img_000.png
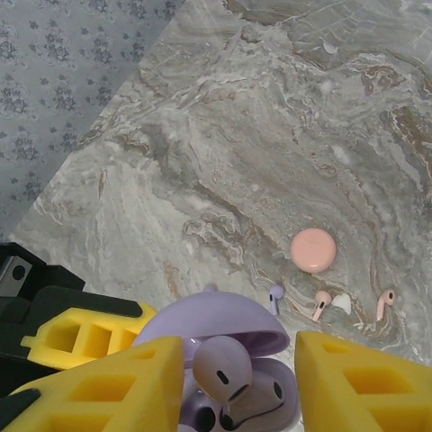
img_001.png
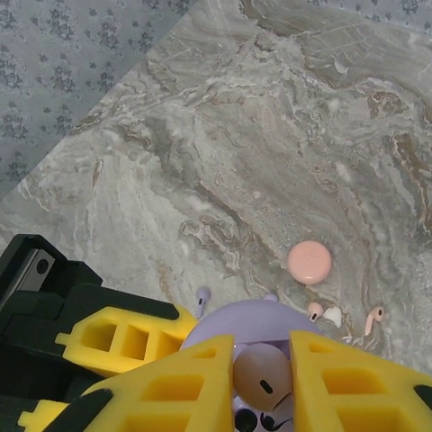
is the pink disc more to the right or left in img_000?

Right.

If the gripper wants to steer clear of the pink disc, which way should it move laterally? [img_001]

Left.

